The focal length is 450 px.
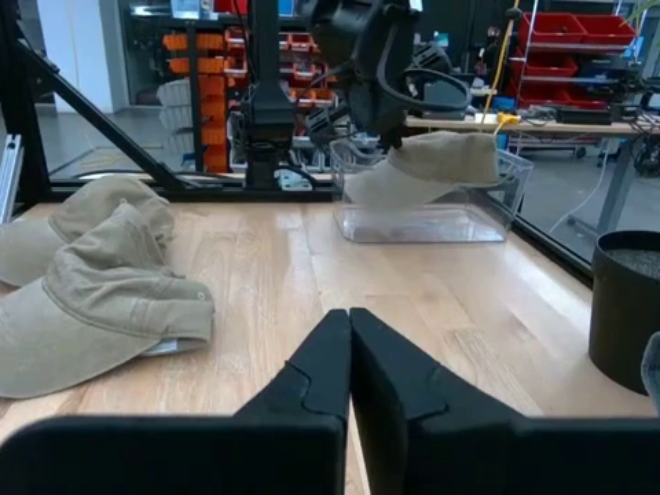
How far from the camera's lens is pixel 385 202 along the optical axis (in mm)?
578

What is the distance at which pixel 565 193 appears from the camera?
3440 millimetres

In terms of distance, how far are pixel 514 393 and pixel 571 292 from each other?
0.668ft

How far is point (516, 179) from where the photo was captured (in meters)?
0.59

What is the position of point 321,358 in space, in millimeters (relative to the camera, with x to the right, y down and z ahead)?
(-2, 19, 77)

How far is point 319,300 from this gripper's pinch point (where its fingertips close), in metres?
0.34

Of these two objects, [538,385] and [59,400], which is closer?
[59,400]

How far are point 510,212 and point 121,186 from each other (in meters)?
0.49

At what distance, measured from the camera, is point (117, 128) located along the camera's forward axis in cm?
65.0

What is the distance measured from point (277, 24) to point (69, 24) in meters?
4.55

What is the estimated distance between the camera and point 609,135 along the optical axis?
2335 mm

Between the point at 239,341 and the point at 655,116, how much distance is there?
2925 millimetres

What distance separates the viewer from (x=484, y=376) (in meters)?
0.35

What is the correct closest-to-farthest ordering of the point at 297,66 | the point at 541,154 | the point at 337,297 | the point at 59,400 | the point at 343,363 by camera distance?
1. the point at 343,363
2. the point at 59,400
3. the point at 337,297
4. the point at 297,66
5. the point at 541,154

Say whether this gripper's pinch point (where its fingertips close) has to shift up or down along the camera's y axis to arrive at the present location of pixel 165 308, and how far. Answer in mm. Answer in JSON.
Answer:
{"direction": "down", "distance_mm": 30}

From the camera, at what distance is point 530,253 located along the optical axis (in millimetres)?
587

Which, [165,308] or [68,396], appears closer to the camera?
[68,396]

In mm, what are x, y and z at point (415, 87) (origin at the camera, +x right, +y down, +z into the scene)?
(98, -184, 522)

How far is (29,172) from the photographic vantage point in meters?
0.65

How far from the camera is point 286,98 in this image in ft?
2.21

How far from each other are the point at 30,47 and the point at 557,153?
4.79 metres

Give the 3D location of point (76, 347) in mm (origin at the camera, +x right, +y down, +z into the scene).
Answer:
(-189, 74, 320)

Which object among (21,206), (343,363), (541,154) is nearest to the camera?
(343,363)

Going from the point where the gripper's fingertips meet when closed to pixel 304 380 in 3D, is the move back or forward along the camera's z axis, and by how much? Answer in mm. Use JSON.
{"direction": "back", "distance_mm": 41}

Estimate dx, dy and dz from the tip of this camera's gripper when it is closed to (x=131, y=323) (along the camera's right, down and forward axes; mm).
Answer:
(-158, 40, 227)

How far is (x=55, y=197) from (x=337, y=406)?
761 mm

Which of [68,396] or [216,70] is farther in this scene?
[216,70]
